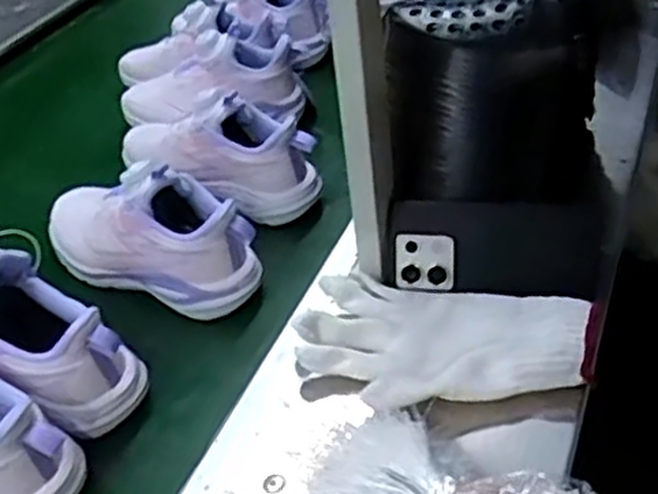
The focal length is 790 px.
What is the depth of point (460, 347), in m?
0.560
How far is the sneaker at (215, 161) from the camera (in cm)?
76.8
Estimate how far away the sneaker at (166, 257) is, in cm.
68.5
